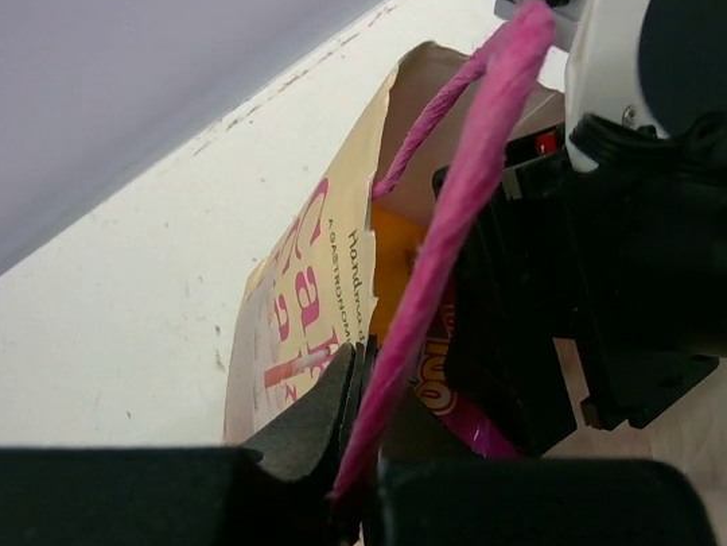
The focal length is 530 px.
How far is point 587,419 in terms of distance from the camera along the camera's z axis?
0.538 feet

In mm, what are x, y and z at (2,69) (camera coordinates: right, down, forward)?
(-306, -172, 465)

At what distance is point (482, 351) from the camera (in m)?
0.19

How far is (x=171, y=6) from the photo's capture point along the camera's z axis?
1.614 feet

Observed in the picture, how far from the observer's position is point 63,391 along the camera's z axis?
1.639 ft

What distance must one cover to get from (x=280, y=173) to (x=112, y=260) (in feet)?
0.63

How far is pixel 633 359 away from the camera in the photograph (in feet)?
0.51

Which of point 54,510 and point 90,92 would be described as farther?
point 90,92

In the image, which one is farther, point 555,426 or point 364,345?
point 555,426

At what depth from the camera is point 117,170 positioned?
583mm

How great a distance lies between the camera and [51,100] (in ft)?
1.66

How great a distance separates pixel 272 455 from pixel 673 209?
4.56 inches

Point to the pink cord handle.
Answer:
(451, 196)

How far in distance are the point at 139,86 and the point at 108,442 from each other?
341mm

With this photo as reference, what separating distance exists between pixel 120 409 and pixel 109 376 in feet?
0.11

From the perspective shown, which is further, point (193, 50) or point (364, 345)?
point (193, 50)

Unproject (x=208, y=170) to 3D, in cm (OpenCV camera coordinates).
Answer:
(-15.6, -10.2, 54.0)

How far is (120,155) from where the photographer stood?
58.2cm
